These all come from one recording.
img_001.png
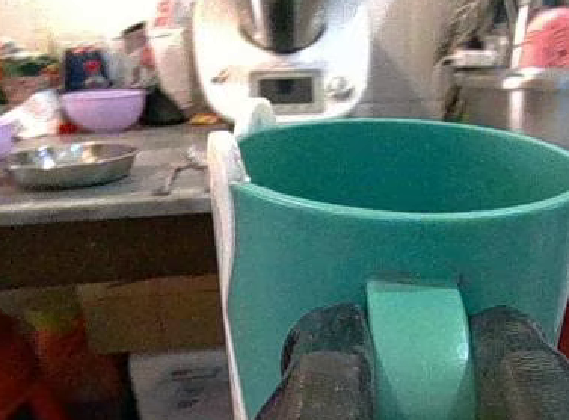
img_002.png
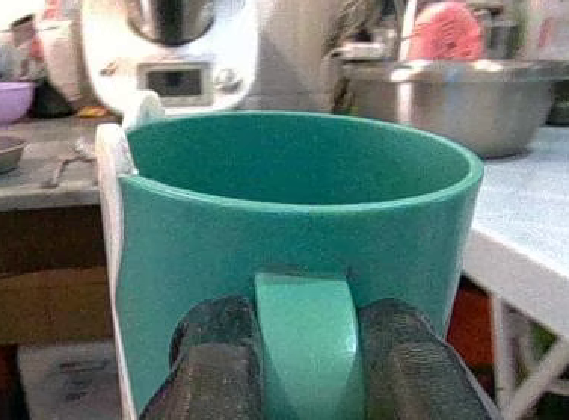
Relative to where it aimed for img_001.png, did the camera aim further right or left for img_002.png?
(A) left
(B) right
B

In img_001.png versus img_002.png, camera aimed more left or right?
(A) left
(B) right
A

